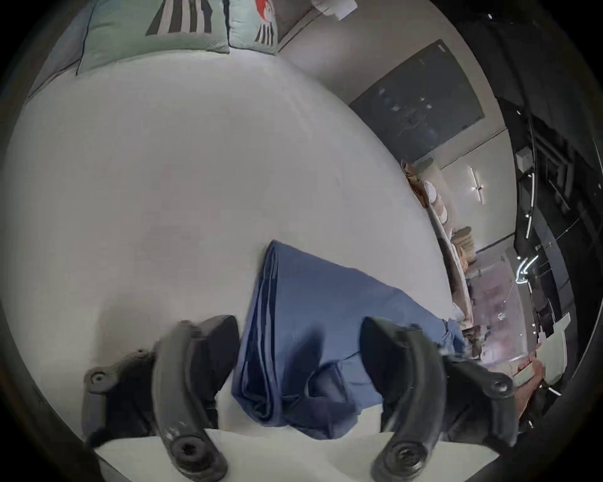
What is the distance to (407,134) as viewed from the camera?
216.2cm

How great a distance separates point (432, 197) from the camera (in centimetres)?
232.1

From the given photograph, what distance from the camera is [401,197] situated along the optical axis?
0.576 metres

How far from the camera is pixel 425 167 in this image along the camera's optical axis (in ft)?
7.721

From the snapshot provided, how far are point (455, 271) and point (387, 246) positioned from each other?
198.8 cm

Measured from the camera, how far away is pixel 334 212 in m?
0.229

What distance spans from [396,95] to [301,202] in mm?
2855

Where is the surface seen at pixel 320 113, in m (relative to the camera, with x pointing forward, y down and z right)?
(0.409, -0.349, 0.051)

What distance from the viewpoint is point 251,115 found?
8.14 inches

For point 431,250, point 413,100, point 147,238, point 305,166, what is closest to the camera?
point 147,238

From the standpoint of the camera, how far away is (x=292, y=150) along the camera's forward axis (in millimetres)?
228

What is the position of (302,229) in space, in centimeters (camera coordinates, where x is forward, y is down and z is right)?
(17.8, -1.1, 0.0)

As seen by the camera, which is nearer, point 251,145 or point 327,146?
point 251,145

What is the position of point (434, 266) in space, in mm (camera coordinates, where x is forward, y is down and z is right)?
(574, 101, 522)

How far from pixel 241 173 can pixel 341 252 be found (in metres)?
0.138

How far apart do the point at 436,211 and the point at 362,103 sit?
6.831 ft

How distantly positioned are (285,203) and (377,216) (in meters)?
0.216

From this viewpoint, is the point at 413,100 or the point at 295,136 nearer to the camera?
the point at 295,136

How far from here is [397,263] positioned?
0.991ft

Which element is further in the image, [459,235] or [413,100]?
[459,235]

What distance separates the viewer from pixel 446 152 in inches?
83.77

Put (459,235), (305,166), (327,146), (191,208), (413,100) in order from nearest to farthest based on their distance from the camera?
(191,208), (305,166), (327,146), (413,100), (459,235)

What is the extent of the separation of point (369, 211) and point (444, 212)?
3330 millimetres
